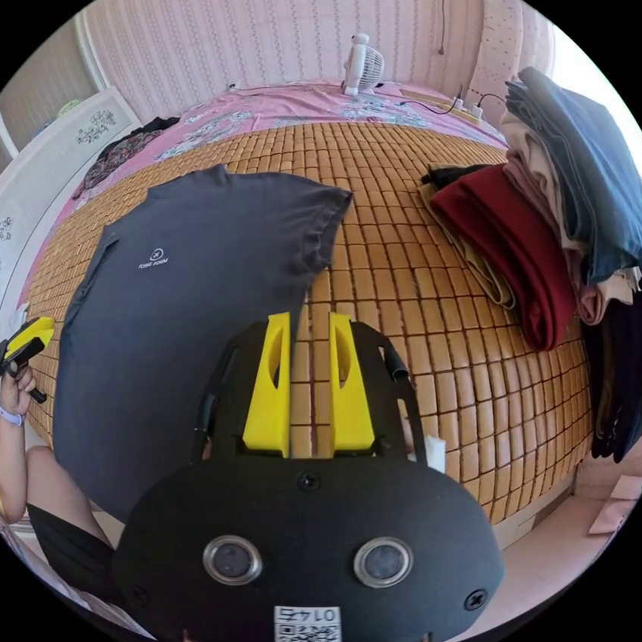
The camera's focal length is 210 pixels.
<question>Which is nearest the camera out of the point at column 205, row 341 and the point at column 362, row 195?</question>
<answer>point at column 205, row 341</answer>
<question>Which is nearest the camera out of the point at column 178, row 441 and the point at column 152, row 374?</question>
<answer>point at column 178, row 441</answer>
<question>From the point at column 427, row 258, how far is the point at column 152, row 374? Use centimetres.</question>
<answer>48.5</answer>
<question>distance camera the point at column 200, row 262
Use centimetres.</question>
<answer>34.0</answer>
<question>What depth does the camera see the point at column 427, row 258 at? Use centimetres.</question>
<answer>31.8</answer>
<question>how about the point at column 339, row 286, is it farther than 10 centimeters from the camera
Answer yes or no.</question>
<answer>yes</answer>
